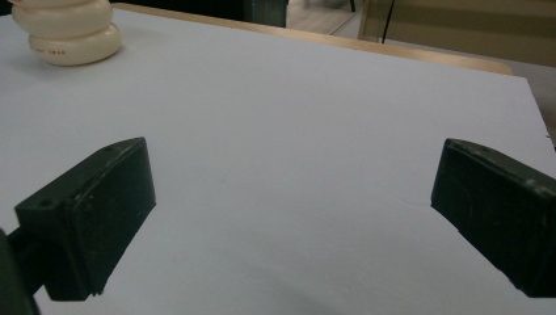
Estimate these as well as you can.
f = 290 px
the spot at pixel (x=424, y=248) vs the spot at pixel (x=342, y=29) nearer ... spot at pixel (x=424, y=248)
the spot at pixel (x=217, y=242) camera distance (cm) ... 17
depth of the spot at pixel (x=484, y=50) (cm) ... 125
the spot at pixel (x=41, y=82) depth (cm) ... 32
depth of the spot at pixel (x=38, y=105) (cm) ... 28
the spot at pixel (x=505, y=24) depth from viewpoint (cm) ... 117
Euclidean the spot at pixel (x=217, y=242)–the spot at pixel (x=38, y=105) (cm) ... 25
